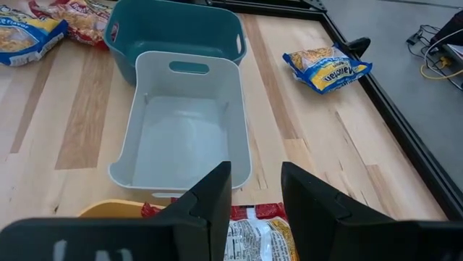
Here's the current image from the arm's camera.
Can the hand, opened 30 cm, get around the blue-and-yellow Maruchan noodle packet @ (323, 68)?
yes
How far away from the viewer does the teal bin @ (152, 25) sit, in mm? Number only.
414
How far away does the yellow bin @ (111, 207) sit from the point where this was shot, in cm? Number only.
19.9
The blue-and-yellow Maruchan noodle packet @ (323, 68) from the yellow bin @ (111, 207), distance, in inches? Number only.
15.7
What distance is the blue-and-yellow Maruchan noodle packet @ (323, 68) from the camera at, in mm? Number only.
432
